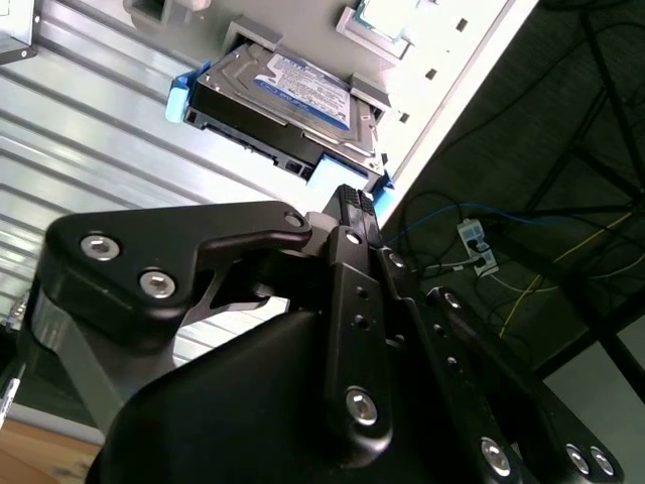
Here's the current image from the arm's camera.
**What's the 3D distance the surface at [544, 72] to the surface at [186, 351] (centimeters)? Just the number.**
112

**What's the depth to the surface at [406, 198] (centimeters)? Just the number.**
130

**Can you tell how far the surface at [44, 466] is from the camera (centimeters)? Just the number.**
92

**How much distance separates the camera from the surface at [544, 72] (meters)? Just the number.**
1.06

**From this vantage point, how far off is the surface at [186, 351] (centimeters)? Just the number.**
52

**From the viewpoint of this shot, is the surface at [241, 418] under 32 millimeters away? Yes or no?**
No

